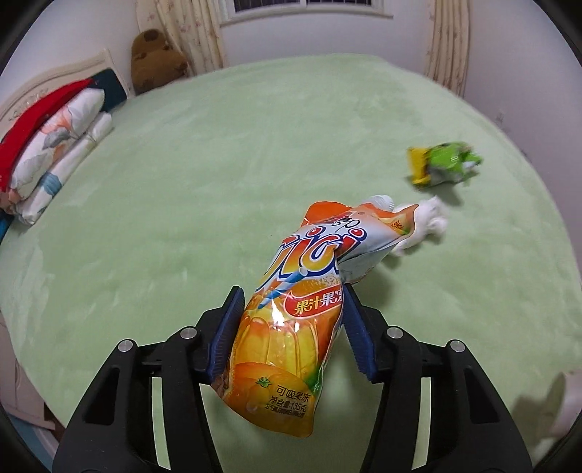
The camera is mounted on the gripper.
Input: Locate a glossy orange plastic juice-jelly pouch with one point.
Output: (x=291, y=327)
Input: Can you see a blurred green-and-yellow snack wrapper?
Output: yep
Input: depth check: pixel (x=191, y=149) vs pixel (x=260, y=234), which is farther
Output: pixel (x=191, y=149)
Input: Find a crumpled white tissue wad. Give the pixel, then the depth in centimeters.
Output: (x=425, y=226), 16.9 cm
Input: farther from camera: pixel (x=250, y=293) or pixel (x=142, y=127)?
Output: pixel (x=142, y=127)
Input: Where in the image do you see a green plush bed cover, and how far from the camera (in centimeters)?
Output: (x=181, y=182), 29.3 cm
